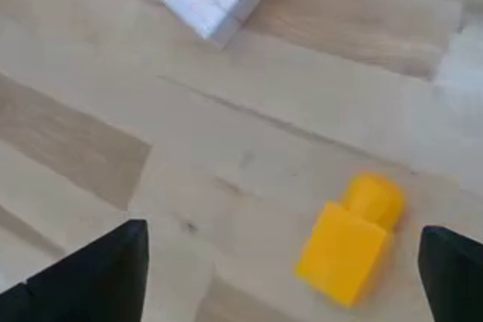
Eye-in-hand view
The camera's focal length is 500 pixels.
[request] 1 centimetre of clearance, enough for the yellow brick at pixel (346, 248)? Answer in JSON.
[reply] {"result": false}
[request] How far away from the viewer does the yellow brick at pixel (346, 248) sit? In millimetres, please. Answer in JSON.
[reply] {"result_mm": 223}
